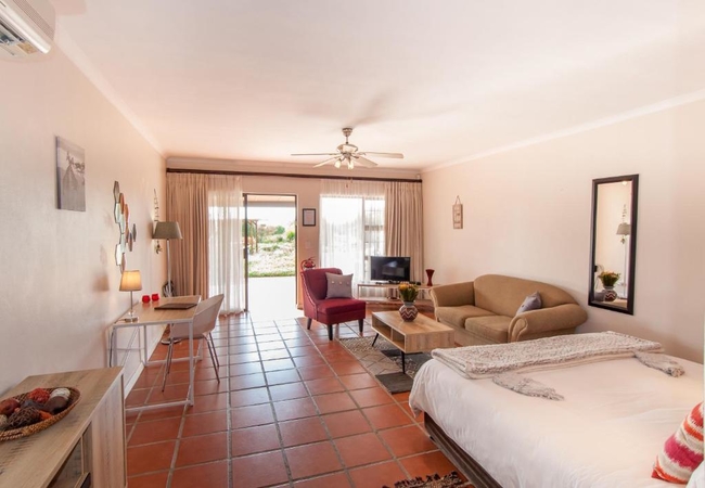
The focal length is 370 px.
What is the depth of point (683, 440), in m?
1.36
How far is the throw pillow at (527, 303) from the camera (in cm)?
403.1
